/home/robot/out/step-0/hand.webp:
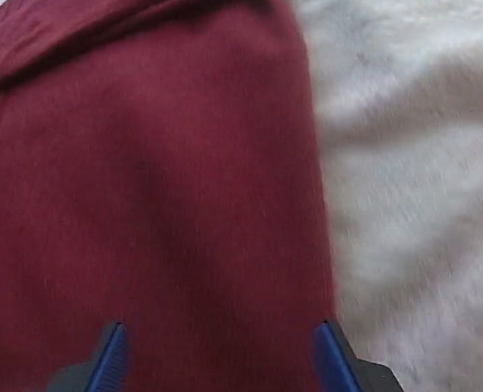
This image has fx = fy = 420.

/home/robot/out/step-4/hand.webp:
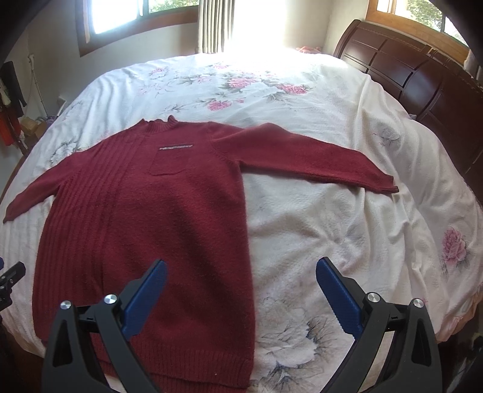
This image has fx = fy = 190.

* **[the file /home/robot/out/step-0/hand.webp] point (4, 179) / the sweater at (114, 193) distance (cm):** 11
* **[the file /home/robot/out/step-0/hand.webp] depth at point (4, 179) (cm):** 26
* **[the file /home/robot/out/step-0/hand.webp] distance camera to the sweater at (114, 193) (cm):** 21
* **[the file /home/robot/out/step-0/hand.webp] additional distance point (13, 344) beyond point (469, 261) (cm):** 7
